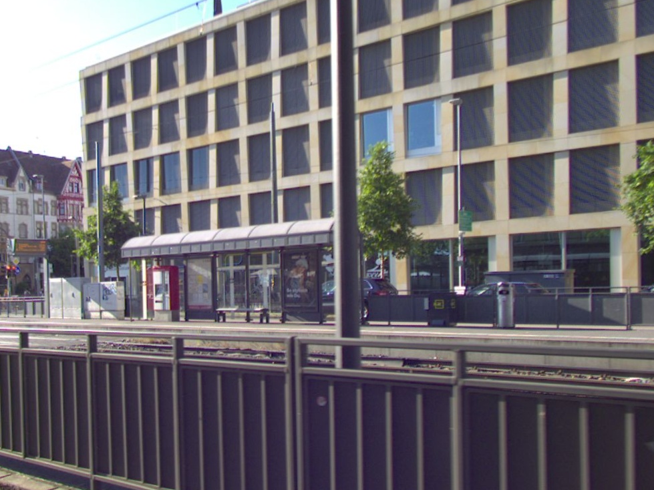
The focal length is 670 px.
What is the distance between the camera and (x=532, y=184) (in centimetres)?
3578

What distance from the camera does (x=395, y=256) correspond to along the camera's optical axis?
127 feet

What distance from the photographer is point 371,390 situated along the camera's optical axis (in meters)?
6.70

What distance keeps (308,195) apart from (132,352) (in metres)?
27.9

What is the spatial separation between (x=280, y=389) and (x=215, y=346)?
399 inches

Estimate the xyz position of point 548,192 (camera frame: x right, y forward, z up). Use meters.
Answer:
(10.38, 35.35, 2.38)

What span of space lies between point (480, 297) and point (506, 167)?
19.4 m

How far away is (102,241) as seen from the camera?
4034 cm

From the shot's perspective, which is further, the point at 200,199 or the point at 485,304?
the point at 200,199

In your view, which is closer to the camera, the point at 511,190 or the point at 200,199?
the point at 511,190

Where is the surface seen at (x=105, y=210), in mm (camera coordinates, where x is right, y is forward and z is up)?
(-14271, 41768, 2278)

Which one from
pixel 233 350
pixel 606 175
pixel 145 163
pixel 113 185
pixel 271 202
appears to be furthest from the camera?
pixel 145 163

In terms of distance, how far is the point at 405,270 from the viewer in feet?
126

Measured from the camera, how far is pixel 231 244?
19.7 metres

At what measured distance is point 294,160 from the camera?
42763mm

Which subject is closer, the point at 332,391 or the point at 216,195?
the point at 332,391

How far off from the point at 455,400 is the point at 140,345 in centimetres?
1279

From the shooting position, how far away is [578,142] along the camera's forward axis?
3454cm

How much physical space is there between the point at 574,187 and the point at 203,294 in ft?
66.3

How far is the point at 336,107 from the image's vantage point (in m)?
3.11

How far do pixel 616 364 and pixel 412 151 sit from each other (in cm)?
2744

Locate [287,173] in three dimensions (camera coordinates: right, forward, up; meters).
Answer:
(-2.59, 42.92, 4.39)

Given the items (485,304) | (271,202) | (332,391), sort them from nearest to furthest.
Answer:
(332,391), (485,304), (271,202)
